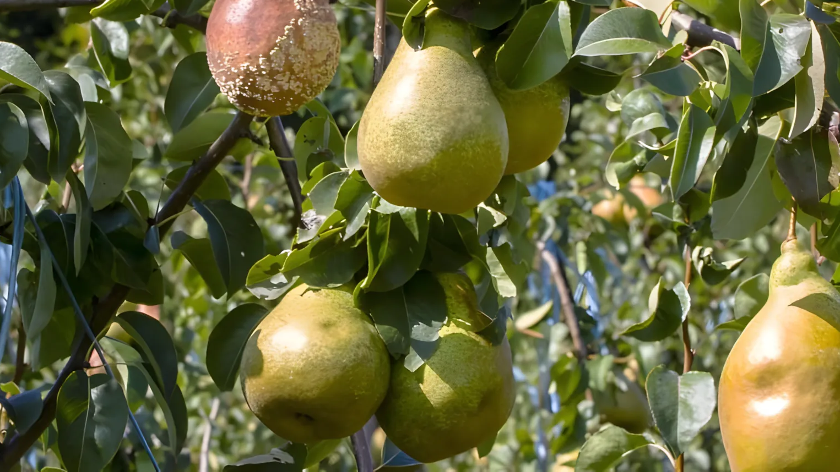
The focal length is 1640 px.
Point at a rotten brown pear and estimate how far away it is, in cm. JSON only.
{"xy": [272, 30], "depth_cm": 78.5}
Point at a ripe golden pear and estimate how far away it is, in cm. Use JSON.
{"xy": [796, 379], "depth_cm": 77.9}
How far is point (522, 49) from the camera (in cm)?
79.0
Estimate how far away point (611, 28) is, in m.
0.758
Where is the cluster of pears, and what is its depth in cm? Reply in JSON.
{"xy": [364, 383], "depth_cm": 84.8}
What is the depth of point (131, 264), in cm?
99.4
